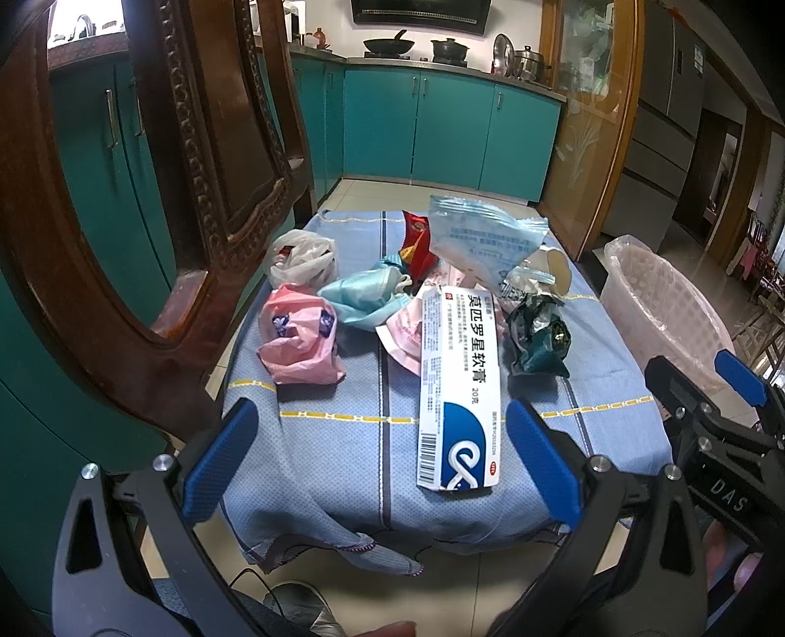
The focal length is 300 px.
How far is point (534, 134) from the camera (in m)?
1.38
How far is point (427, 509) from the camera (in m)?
0.18
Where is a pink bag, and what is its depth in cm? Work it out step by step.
Location: (298, 324)
Opposite edges: (301, 382), (302, 293)
Span in the image = sqrt((302 - 301)**2 + (382 - 293)**2) = 89 px
Actual span ~ 7.0 cm
Depth = focal length * actual span / span in the image = 300 * 7.0 / 89 = 23.6 cm
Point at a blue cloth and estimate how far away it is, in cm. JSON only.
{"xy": [328, 472], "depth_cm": 19.6}
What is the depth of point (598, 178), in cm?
109.3
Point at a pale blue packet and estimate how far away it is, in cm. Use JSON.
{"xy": [472, 233], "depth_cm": 18.7}
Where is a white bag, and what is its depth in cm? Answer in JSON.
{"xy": [300, 257], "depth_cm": 28.0}
